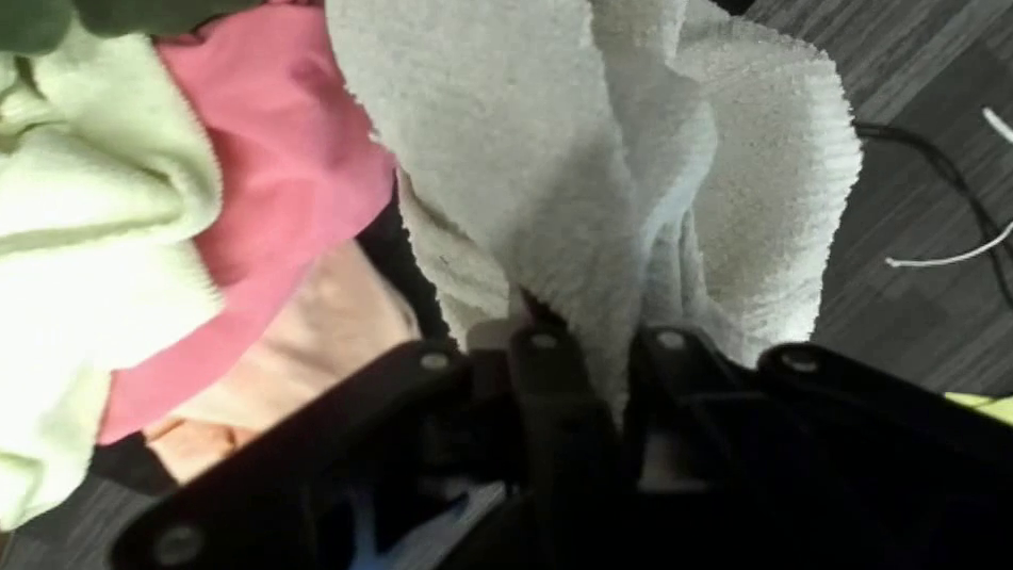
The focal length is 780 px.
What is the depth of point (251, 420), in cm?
34.8
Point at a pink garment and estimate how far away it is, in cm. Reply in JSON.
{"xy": [254, 69], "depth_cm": 26.8}
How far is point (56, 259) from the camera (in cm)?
26.7
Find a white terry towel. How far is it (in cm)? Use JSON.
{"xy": [614, 128], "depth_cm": 14.4}
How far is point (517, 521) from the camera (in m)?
0.09
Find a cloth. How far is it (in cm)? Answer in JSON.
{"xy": [344, 320], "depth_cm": 36.4}
